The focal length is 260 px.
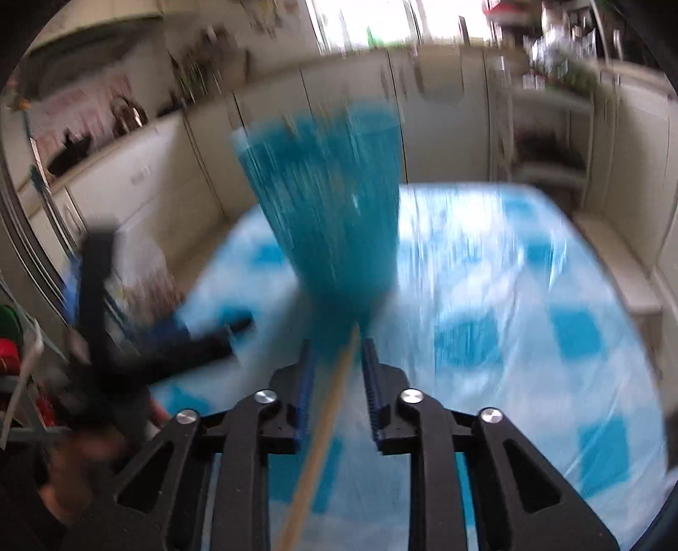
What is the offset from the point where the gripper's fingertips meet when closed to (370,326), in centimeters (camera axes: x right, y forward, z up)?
(2.7, 9.9, -0.1)

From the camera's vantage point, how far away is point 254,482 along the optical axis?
4.6 centimetres

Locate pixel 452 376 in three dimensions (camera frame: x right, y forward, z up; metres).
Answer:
(0.086, 0.176, -0.070)

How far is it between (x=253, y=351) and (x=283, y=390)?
159mm

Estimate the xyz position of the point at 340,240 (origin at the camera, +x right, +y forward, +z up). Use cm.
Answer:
(0.1, 20.0, 3.3)

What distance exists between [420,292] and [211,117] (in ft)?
4.67

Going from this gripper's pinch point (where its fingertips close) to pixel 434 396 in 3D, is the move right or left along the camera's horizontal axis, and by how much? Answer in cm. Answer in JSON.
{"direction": "right", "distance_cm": 6.8}

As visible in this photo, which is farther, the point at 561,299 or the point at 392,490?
the point at 561,299

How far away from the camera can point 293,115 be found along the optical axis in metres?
0.99

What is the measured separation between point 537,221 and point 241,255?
429 millimetres

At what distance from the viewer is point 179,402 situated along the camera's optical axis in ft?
0.64

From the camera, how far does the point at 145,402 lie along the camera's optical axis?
105 mm

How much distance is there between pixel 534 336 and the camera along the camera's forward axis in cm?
17.6

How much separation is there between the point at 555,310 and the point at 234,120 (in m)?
1.42

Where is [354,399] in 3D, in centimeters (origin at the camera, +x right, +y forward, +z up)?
(1.1, 18.1, -8.6)

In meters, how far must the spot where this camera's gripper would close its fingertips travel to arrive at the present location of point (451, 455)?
0.08

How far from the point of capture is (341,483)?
13.4cm

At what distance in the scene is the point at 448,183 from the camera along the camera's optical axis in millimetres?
1033

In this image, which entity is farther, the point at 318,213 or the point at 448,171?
the point at 448,171

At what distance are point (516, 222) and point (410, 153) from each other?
2.783 feet

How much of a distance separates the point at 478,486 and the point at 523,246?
0.29 meters

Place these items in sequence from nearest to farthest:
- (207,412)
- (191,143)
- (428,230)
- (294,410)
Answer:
(294,410)
(207,412)
(428,230)
(191,143)

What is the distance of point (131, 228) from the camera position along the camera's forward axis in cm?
91.5

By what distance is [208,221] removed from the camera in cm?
140.0

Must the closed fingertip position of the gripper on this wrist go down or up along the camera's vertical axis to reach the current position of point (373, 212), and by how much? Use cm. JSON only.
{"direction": "up", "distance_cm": 9.1}

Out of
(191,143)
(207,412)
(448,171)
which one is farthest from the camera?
(191,143)
